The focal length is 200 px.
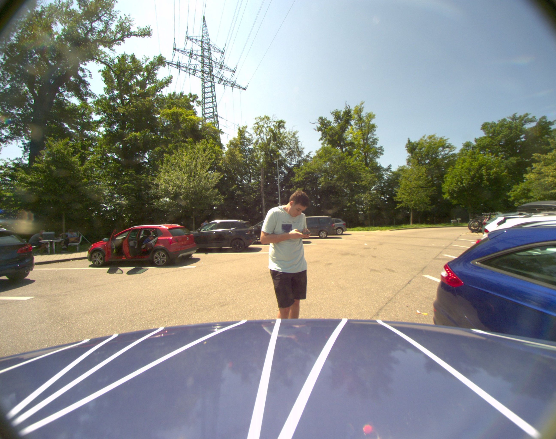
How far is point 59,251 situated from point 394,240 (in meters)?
21.3

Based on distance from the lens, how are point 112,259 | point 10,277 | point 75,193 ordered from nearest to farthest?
point 10,277, point 112,259, point 75,193

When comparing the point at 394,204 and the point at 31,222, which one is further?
the point at 394,204

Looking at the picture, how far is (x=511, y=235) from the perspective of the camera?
345 centimetres

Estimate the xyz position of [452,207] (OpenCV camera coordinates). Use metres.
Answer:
(35.08, -2.89, 39.43)

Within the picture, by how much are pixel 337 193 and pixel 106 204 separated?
30.3m

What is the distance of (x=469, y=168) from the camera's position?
24.4 m

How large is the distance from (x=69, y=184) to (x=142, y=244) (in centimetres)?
943

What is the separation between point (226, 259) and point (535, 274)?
27.2 ft

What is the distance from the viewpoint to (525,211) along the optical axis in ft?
25.0

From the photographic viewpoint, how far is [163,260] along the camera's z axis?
22.5 ft

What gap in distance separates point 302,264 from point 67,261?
11318mm

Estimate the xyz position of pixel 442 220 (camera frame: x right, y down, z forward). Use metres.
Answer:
(32.59, -0.28, 38.92)

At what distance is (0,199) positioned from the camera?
15351 millimetres

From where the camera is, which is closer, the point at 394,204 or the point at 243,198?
the point at 243,198

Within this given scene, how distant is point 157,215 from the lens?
2043 cm

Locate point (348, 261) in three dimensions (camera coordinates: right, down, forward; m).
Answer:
(2.62, 1.50, 7.43)

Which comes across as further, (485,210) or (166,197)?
(485,210)

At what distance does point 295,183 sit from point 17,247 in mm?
23834

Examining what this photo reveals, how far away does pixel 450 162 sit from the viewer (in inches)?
1482

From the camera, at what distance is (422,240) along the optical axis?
510 inches

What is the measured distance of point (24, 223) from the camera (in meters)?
15.1

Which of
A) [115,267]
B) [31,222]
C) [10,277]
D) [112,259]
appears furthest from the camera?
[31,222]
